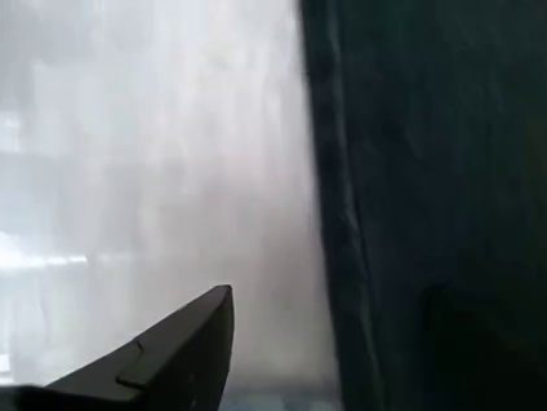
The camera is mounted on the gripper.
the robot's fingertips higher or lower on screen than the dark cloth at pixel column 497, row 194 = lower
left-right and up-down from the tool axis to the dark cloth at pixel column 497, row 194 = 1.7 in to the right; 1.1 in up
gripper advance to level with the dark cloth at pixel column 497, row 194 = 0.4 in
